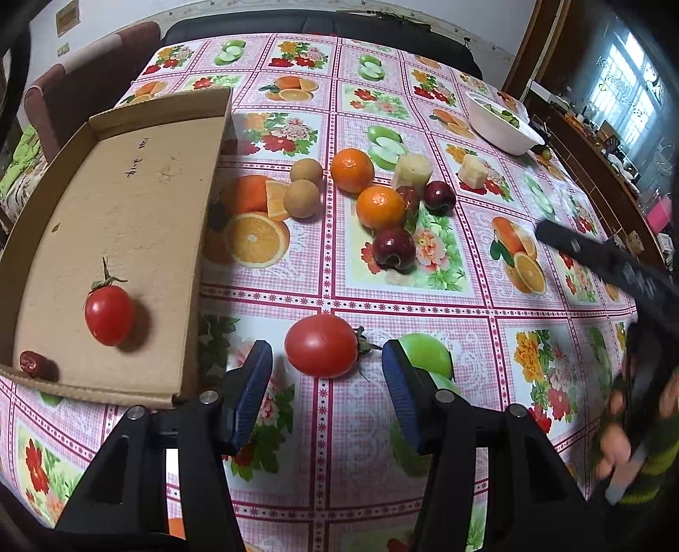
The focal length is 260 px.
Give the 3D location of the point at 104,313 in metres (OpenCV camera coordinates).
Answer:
(-0.116, 0.018, 0.100)

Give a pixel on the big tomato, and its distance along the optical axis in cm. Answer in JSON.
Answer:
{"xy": [321, 345], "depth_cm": 11.7}

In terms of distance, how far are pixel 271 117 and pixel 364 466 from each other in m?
0.32

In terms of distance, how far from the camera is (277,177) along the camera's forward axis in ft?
0.68

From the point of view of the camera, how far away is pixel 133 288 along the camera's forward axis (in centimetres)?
13.5

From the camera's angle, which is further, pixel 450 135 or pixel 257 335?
pixel 450 135

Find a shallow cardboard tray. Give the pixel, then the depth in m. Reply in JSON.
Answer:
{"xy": [140, 183], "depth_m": 0.177}

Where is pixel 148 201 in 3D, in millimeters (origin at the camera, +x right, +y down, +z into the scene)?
(-143, -62, 169)

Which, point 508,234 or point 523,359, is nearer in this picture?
point 523,359

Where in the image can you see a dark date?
[32,364]

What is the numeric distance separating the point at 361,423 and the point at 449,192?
0.613 feet

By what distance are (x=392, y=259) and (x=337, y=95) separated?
0.915ft

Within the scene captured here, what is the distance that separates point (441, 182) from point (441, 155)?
9.9 cm

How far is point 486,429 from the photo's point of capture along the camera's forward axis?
0.06m

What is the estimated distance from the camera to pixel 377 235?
0.17 m

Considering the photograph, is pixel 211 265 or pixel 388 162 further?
pixel 388 162

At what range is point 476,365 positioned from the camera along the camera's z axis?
0.15 m

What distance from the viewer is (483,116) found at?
277mm

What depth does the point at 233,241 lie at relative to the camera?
0.17m

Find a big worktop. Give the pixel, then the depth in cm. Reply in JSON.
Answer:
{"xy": [425, 297], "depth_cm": 16.7}

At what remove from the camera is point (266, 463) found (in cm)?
10.5
